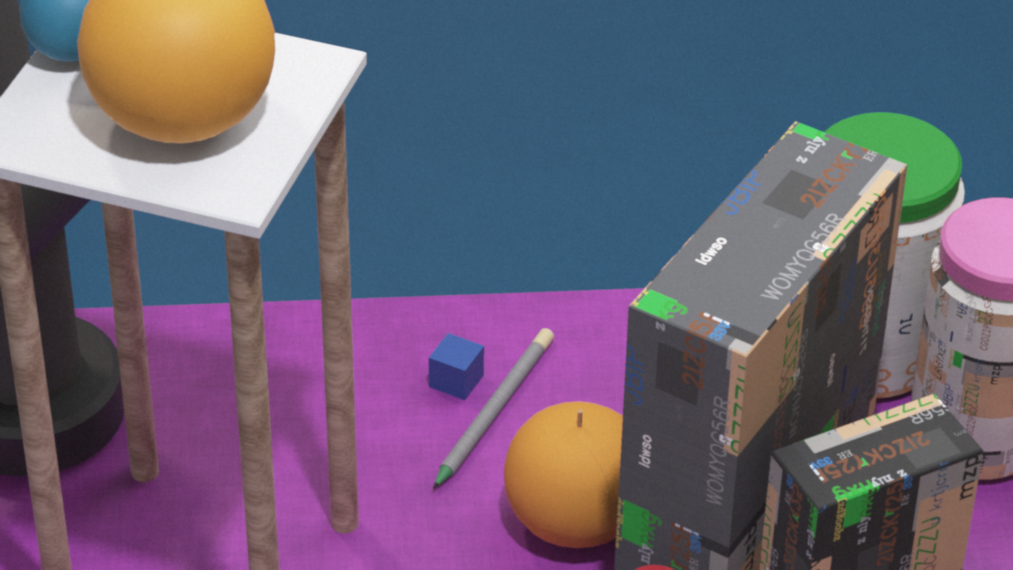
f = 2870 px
The straight-line distance between the spot at column 741, row 252 and the box near column 753, row 348 is 6 cm.
The camera depth at the pen near column 494, row 406 is 151 cm.
Relative to the camera, the box near column 753, row 348 sits at a depth of 124 cm.
The estimated distance from the pen near column 494, row 406 to the spot at column 446, row 559 is 10 cm.
From the lens, the spot at column 115, row 33 is about 117 cm away.
